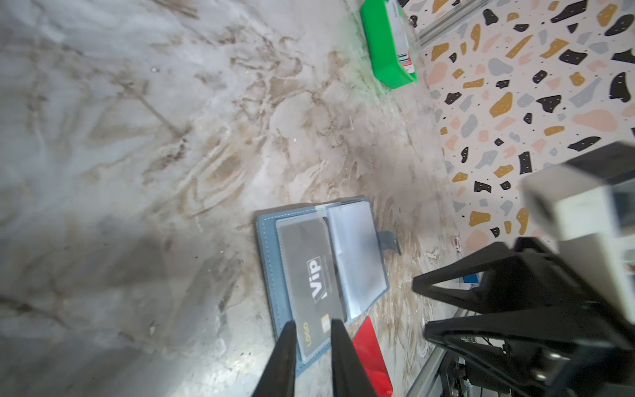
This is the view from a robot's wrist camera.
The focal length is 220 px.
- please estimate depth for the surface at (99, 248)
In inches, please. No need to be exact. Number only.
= 4
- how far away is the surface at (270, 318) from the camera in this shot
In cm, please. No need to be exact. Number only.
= 15
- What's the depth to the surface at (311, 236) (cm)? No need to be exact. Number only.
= 17
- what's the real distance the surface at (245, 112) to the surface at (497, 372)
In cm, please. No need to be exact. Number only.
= 24
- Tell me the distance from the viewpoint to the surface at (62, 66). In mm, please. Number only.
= 96
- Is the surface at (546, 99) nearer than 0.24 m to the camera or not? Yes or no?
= no
